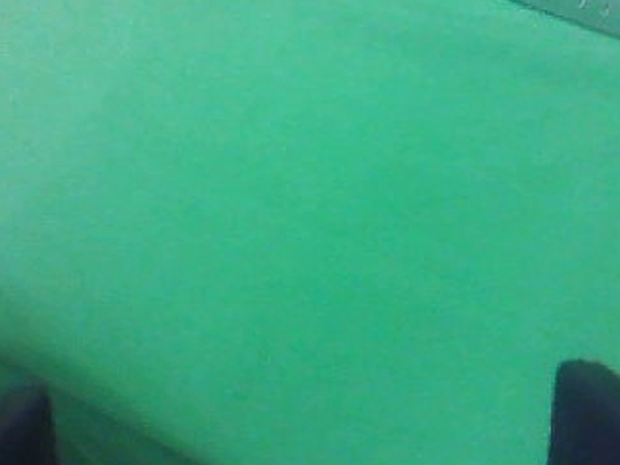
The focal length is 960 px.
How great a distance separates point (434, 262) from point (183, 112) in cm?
12.2

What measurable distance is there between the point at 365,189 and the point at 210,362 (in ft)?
0.304

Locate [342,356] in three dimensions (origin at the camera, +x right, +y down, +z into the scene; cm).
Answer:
(1.2, 4.6, 35.5)

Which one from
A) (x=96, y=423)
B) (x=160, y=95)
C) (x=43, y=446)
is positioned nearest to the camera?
(x=43, y=446)

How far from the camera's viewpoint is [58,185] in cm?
38.5

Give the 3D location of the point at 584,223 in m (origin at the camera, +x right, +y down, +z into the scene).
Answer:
(0.107, -0.004, 0.377)

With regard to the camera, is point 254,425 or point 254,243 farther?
point 254,243

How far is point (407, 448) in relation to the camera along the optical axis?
342 mm

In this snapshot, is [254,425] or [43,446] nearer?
[43,446]

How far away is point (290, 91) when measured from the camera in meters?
0.403

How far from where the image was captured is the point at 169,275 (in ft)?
1.211

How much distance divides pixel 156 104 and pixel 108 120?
0.069ft

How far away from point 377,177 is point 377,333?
0.065 m

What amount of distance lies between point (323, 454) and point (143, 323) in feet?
0.272

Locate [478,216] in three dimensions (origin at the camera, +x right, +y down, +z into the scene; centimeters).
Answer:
(6.6, -0.7, 37.8)

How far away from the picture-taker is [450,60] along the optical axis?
1.342 feet

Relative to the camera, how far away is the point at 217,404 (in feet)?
1.148

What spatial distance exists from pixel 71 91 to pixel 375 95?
12.9cm

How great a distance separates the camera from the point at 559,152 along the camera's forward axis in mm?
390

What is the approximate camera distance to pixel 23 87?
15.94 inches

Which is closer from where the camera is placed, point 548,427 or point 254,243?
point 548,427

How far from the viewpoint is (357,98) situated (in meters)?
0.401

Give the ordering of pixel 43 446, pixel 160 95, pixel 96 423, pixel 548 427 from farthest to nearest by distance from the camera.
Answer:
1. pixel 160 95
2. pixel 96 423
3. pixel 548 427
4. pixel 43 446
